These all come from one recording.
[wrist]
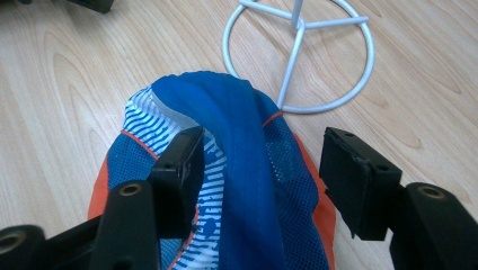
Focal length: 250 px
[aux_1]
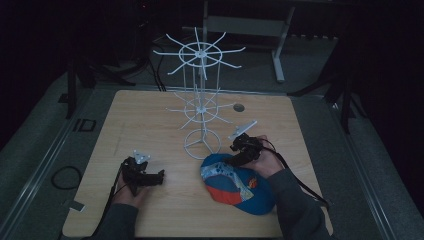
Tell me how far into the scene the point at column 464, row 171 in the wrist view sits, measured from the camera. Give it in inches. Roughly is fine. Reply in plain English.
The point at column 464, row 171 in the wrist view lies at roughly 8 inches from the camera.
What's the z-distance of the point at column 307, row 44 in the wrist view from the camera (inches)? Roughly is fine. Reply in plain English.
The point at column 307, row 44 in the wrist view sits 9 inches from the camera.
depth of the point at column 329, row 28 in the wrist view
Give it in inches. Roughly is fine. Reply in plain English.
Relative to the camera, the point at column 329, row 28 in the wrist view sits at a depth of 9 inches.
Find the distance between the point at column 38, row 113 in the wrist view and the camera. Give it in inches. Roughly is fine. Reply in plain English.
From the look of it, the point at column 38, row 113 in the wrist view is 8 inches from the camera.
